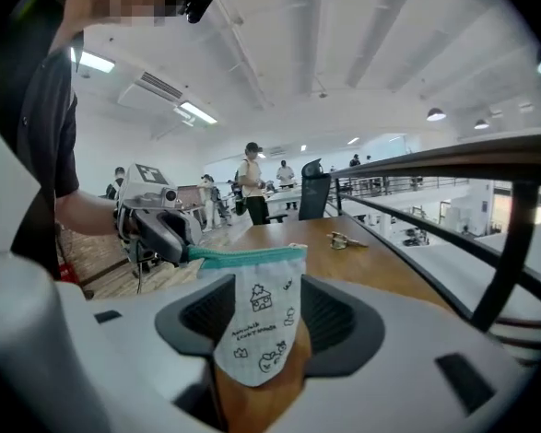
**Question:** Compute the depth of pixel (320, 115) in camera coordinates. (Unit: metres) Return JSON.
**Answer:** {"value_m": 3.34}

**Question:** Which sits closer to the camera, pixel (171, 252) or pixel (314, 127), in this frame? Return JSON.
**Answer:** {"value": "pixel (171, 252)"}

**Question:** distance from camera to pixel (385, 259)? (Unit: metres) Return JSON.
**Answer:** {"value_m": 0.32}

**Question:** How far away does pixel (164, 135) sit from the point where this was shot? (Unit: metres) Return JSON.
**Answer:** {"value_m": 2.86}

**Question:** How far away does pixel (241, 112) sit from the point where this was shot? (Unit: metres) Return JSON.
**Answer:** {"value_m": 3.52}

**Question:** Report the depth value at pixel (318, 110). (Unit: metres) Return JSON.
**Answer:** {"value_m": 3.27}

